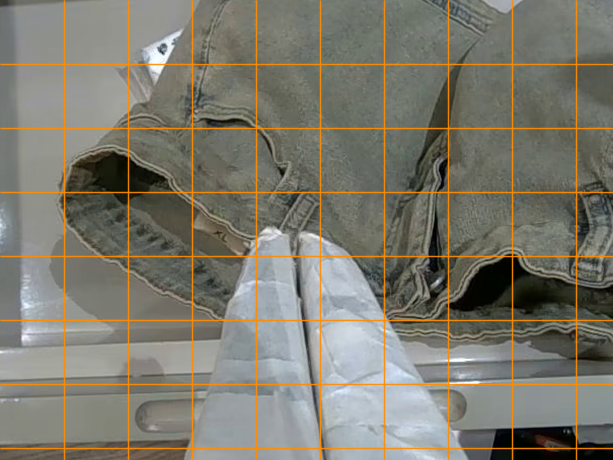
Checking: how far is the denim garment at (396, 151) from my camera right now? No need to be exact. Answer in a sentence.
Relative to the camera, the denim garment at (396, 151) sits at a depth of 404 mm.

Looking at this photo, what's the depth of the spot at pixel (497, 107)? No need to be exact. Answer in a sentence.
Relative to the camera, the spot at pixel (497, 107) sits at a depth of 355 mm.

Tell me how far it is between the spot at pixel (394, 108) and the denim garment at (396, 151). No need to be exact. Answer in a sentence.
The distance of the spot at pixel (394, 108) from the denim garment at (396, 151) is about 25 mm.

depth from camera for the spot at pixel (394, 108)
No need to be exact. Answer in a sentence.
Relative to the camera, the spot at pixel (394, 108) sits at a depth of 404 mm.

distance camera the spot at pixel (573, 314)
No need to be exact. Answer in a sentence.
The photo places the spot at pixel (573, 314) at a depth of 271 mm.

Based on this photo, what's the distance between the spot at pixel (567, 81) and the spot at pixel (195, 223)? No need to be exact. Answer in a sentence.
The direct distance between the spot at pixel (567, 81) and the spot at pixel (195, 223) works out to 191 mm.

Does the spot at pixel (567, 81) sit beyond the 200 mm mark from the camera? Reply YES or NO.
YES.

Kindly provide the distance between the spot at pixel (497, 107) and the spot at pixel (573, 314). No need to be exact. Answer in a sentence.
The estimated distance from the spot at pixel (573, 314) to the spot at pixel (497, 107) is 128 mm.

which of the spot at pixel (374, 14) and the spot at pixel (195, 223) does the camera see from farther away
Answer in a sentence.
In this photo, of the spot at pixel (374, 14) and the spot at pixel (195, 223), the more distant one is the spot at pixel (374, 14).

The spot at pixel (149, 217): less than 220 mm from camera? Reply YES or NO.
NO.

